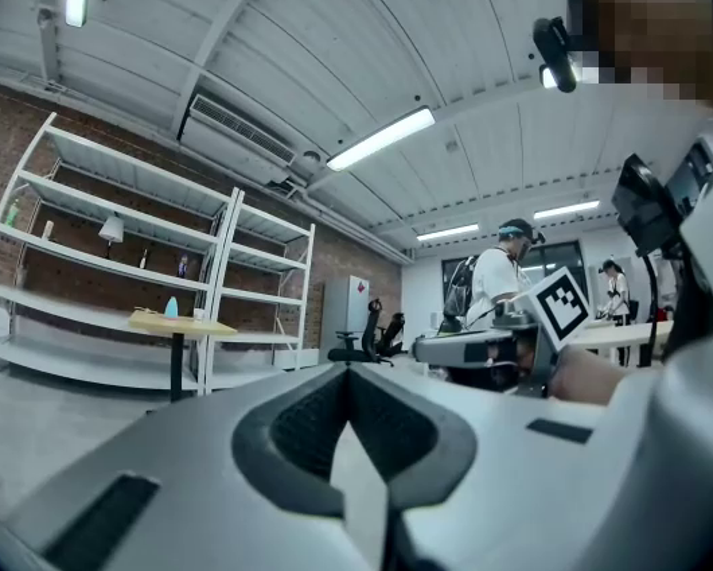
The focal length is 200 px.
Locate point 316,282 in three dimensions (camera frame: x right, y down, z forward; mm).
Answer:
(-656, -51, 3313)

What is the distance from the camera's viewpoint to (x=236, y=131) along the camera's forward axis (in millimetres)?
1529

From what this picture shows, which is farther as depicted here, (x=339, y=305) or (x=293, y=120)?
(x=339, y=305)

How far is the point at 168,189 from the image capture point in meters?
1.357

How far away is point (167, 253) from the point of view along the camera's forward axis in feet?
5.351

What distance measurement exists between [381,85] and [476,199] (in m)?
2.532

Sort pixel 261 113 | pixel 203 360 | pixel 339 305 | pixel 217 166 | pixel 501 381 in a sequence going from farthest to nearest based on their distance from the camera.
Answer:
pixel 339 305, pixel 217 166, pixel 261 113, pixel 203 360, pixel 501 381

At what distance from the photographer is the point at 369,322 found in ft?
8.149

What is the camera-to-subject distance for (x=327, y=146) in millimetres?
2147

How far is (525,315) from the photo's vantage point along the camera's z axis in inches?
6.49

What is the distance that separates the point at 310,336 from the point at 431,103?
3.412m

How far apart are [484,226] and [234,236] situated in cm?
482.1

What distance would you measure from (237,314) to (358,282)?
1.804m

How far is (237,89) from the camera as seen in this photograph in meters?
1.205

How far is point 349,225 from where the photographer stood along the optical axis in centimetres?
346.9

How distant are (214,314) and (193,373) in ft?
2.208

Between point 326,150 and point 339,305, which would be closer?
point 326,150

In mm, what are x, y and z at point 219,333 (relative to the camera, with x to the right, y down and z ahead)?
(-790, 295, 1043)

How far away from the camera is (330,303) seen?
3.208 m

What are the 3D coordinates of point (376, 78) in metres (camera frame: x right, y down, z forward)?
(0.194, -1.848, 1.287)

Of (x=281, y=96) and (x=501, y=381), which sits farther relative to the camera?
(x=281, y=96)

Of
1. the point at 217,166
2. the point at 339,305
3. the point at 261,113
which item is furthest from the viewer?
the point at 339,305

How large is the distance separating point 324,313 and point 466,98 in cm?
333.0
